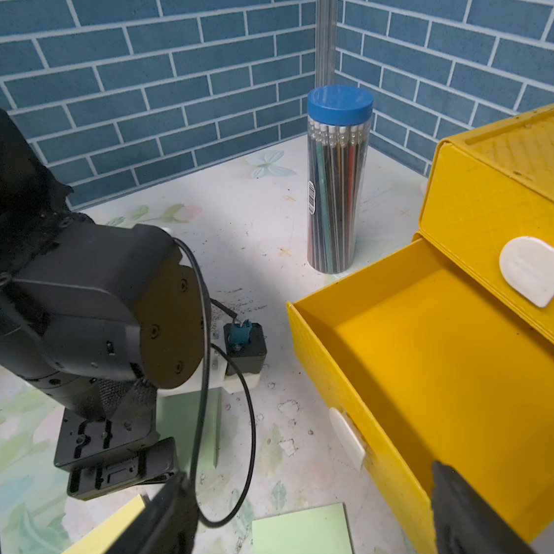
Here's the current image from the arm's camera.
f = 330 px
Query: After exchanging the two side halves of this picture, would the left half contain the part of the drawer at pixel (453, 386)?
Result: yes
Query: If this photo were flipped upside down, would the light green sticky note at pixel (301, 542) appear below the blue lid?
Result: no
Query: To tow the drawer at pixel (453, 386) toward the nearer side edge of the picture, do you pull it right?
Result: yes
